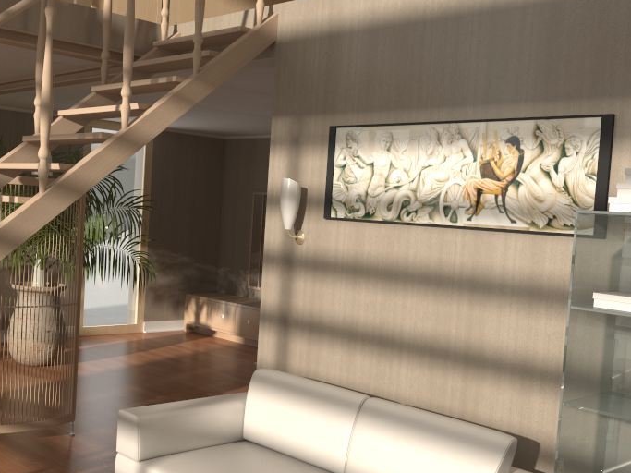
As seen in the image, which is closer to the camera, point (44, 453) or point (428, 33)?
point (428, 33)

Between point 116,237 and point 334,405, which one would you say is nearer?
point 334,405

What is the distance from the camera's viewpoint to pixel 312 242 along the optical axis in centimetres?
443

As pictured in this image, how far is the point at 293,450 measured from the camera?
12.4 feet

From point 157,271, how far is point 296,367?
17.8ft

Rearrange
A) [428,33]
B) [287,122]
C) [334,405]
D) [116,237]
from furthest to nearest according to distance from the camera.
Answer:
[116,237] > [287,122] > [428,33] > [334,405]

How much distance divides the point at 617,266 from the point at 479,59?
4.07 ft

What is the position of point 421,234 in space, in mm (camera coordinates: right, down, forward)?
(504, -10, 3921)

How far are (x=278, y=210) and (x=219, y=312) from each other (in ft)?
16.1

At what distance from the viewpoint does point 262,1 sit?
15.1 ft

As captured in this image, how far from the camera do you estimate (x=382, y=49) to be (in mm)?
4122

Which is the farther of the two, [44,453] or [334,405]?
[44,453]

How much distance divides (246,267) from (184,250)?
78cm

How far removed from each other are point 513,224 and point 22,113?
20.5 ft

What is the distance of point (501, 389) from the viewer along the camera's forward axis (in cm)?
360

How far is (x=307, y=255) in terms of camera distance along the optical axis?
14.6 ft

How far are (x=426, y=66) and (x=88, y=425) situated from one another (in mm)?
3313

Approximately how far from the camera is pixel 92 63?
570 centimetres

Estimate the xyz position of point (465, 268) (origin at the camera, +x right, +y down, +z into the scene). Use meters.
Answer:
(0.68, 0.15, 3.75)

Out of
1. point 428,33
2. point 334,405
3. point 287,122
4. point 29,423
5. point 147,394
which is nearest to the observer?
point 334,405

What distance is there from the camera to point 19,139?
832 centimetres

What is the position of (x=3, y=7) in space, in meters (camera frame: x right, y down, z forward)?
(-1.77, -1.30, 4.61)

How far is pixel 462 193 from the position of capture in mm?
3751
